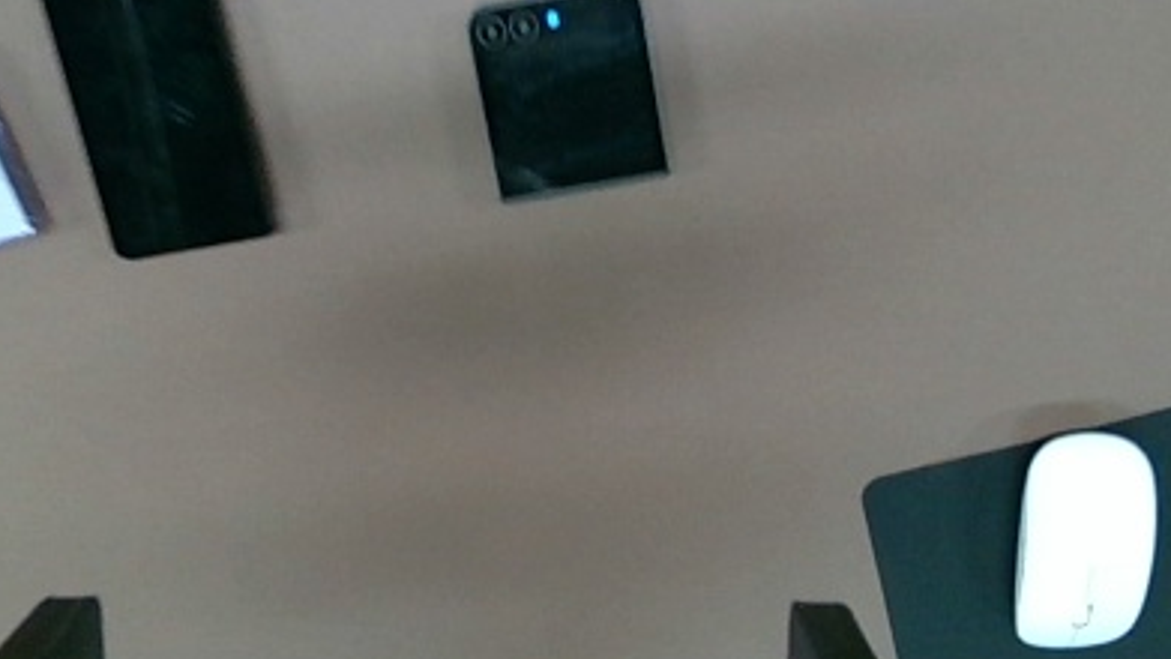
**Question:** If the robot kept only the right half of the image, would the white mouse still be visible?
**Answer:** Yes.

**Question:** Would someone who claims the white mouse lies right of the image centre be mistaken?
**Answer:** No.

